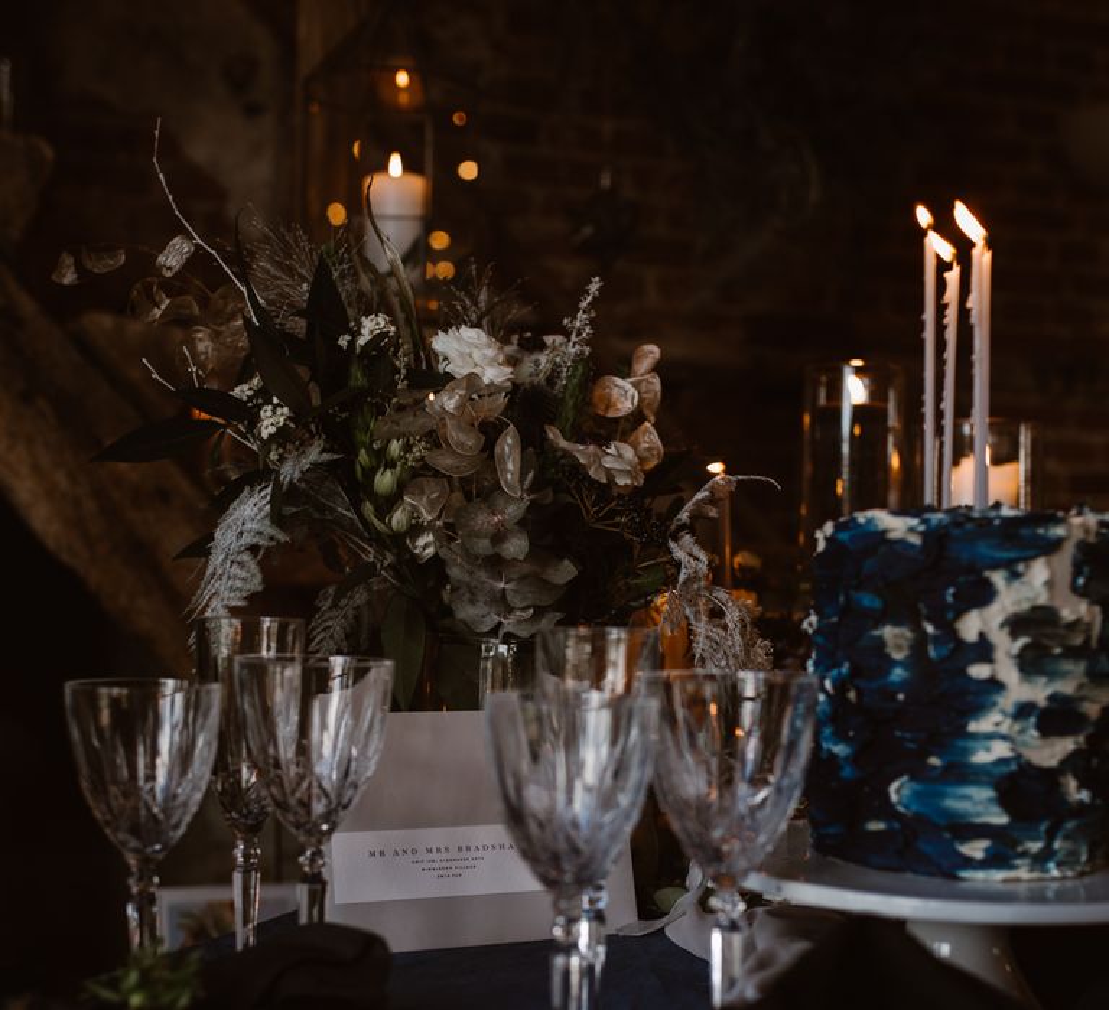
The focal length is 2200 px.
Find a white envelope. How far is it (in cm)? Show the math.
Location: (442, 847)
Endpoints: (373, 778), (546, 937)
Size in pixels = √((546 − 373)² + (937 − 778)²) = 235 px
Real size ≈ 14.0 cm
Distance from the camera = focal length × real size / size in pixels = 2200 × 14.0 / 235 = 131.1 cm
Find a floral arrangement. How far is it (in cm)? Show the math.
Location: (407, 446)
Endpoints: (61, 279), (754, 642)
Size in pixels = √((754 − 61)² + (642 − 279)²) = 782 px
Real size ≈ 49.4 cm
Distance from the camera = focal length × real size / size in pixels = 2200 × 49.4 / 782 = 139.0 cm
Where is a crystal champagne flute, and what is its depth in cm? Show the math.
Location: (234, 748)
Endpoints: (240, 618), (243, 947)
Size in pixels = √((243 − 240)² + (947 − 618)²) = 329 px
Real size ≈ 19.0 cm
Distance from the camera = focal length × real size / size in pixels = 2200 × 19.0 / 329 = 127.1 cm
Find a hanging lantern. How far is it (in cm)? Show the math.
Location: (381, 142)
Endpoints: (381, 6), (387, 266)
Size in pixels = √((387 − 381)² + (266 − 6)²) = 260 px
Real size ≈ 28.4 cm
Distance from the camera = focal length × real size / size in pixels = 2200 × 28.4 / 260 = 240.3 cm
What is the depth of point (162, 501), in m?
2.372
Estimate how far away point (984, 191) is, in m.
3.106
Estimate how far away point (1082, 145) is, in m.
3.075
